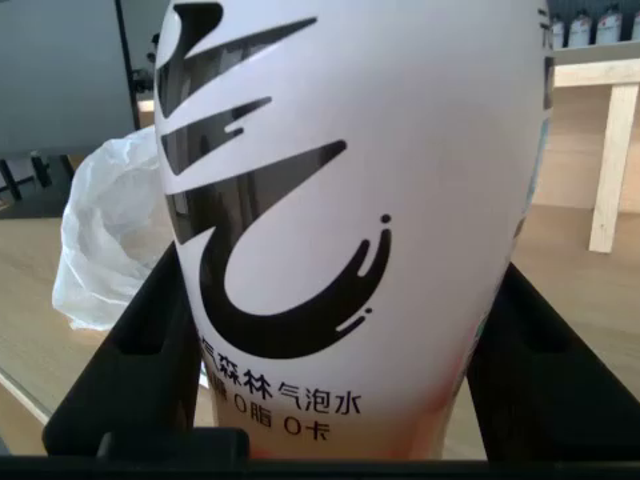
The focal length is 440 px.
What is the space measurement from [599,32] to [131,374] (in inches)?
80.14

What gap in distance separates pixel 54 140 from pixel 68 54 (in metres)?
0.17

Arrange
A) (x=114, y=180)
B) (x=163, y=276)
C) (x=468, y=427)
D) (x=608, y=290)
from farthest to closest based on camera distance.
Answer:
1. (x=114, y=180)
2. (x=608, y=290)
3. (x=468, y=427)
4. (x=163, y=276)

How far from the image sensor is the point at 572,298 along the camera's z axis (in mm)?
436

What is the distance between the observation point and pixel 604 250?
493 mm

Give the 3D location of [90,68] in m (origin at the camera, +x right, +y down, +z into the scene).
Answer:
(-0.419, -0.312, 0.766)

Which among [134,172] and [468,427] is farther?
[134,172]

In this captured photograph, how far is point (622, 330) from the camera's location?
15.39 inches

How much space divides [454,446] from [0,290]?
587mm

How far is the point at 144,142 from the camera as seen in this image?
1.884 feet

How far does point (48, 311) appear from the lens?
494mm

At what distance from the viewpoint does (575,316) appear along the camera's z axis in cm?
41.2

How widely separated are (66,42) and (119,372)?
897 mm

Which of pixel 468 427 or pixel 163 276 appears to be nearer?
pixel 163 276

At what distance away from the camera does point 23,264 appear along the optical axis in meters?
0.63

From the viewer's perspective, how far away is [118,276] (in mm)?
522

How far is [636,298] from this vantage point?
428mm

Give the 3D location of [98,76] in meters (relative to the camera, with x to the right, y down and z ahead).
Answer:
(-0.402, -0.296, 0.764)

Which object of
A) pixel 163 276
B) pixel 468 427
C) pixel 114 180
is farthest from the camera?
pixel 114 180

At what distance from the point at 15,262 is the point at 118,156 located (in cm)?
25.8

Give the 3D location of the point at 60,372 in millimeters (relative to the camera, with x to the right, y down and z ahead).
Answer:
(-240, 123, 388)

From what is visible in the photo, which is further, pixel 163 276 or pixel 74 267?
pixel 74 267

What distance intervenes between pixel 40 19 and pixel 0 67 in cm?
14.1
